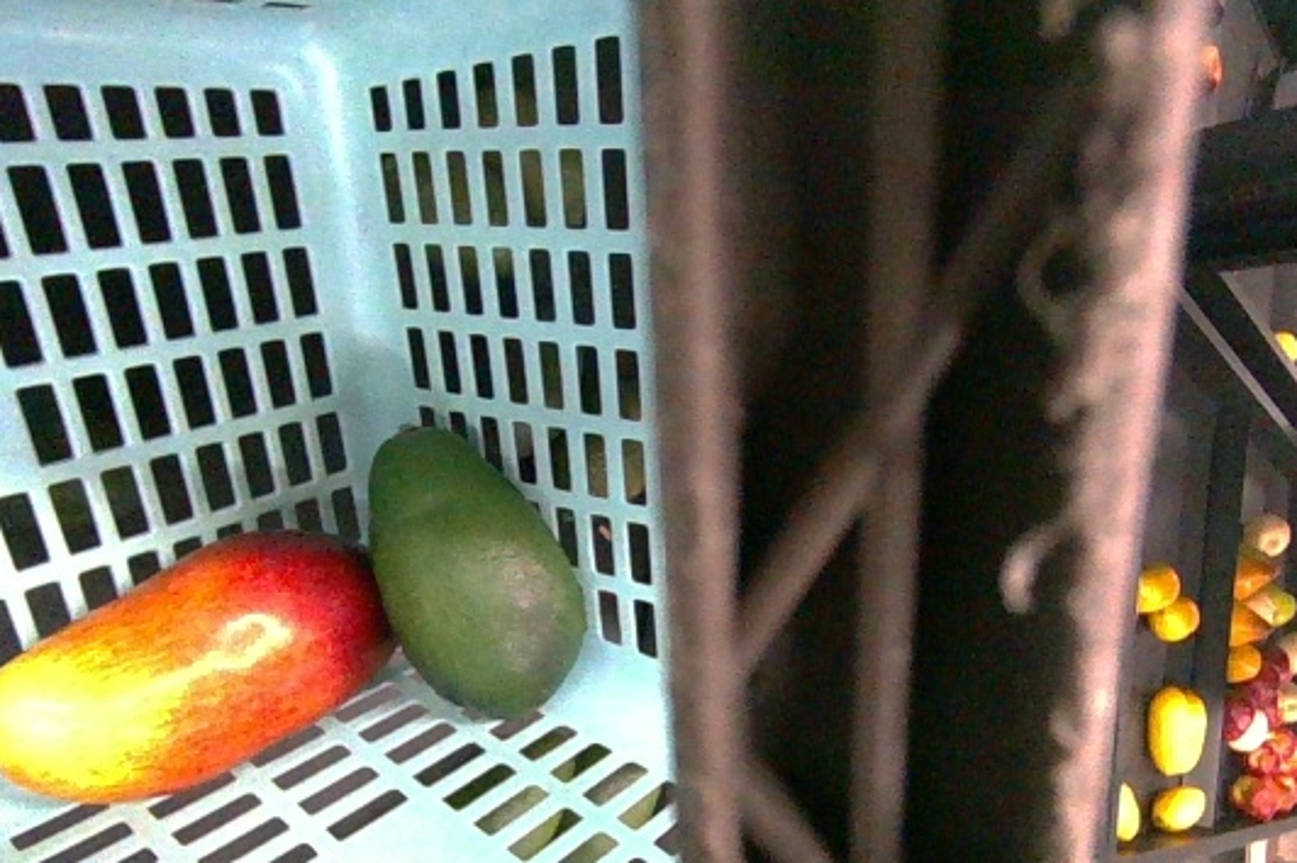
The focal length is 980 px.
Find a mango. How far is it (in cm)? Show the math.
Position in the image: (176, 666)
Edge pixels: (137, 588), (237, 764)
Size in the image = sqrt((237 - 137)^2 + (764 - 588)^2) = 202 px
Real size ≈ 5.5 cm
Distance from the camera = focal length * real size / size in the image = 980 * 5.5 / 202 = 26.7 cm
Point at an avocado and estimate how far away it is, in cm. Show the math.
Position in the image: (476, 569)
Edge pixels: (383, 445), (547, 699)
Size in the image = sqrt((547 - 383)^2 + (699 - 445)^2) = 302 px
Real size ≈ 9.2 cm
Distance from the camera = focal length * real size / size in the image = 980 * 9.2 / 302 = 29.9 cm
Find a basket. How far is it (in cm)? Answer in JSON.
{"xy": [171, 249], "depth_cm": 26.9}
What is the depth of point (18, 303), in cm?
24.6
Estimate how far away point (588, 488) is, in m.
0.294
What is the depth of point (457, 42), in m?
0.261
